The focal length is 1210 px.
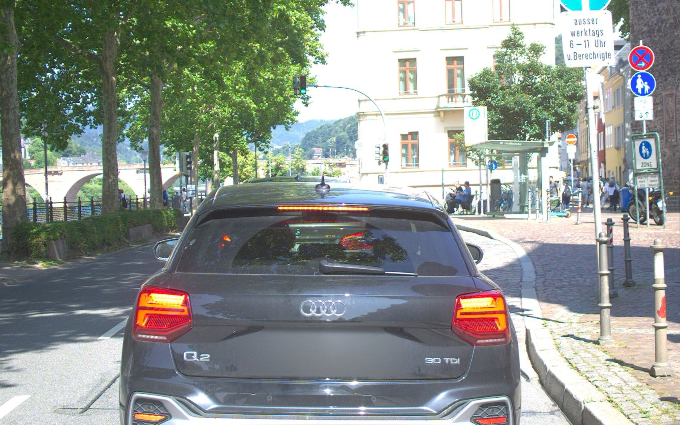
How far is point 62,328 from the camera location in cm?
1313

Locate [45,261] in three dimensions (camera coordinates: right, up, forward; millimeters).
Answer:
(-6267, -1147, 26027)

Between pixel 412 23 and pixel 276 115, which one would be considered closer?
pixel 412 23

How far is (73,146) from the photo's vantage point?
4897 cm

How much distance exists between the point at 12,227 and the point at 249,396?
90.5 feet

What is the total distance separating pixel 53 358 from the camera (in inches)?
419

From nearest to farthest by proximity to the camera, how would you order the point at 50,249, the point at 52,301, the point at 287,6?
1. the point at 52,301
2. the point at 50,249
3. the point at 287,6

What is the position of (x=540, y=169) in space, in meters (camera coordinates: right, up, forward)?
(6.64, 1.27, 39.65)

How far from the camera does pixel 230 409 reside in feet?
15.9

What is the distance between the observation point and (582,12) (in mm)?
10965

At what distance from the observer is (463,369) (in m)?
4.98

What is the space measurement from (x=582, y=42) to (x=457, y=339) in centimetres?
659

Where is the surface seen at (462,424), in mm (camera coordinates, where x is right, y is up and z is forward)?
(506, -874, 4936)

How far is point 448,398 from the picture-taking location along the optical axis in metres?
4.89

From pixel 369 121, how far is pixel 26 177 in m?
43.4

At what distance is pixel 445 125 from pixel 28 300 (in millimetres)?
52845

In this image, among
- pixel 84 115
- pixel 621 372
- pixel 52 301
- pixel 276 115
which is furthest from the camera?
pixel 276 115

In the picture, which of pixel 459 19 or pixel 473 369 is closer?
pixel 473 369

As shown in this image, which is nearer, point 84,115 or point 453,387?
point 453,387

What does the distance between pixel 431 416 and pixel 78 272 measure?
19136 mm

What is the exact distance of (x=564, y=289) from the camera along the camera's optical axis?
15.4 metres

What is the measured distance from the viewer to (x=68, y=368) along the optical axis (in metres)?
10.1

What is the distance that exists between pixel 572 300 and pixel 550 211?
22.5 meters
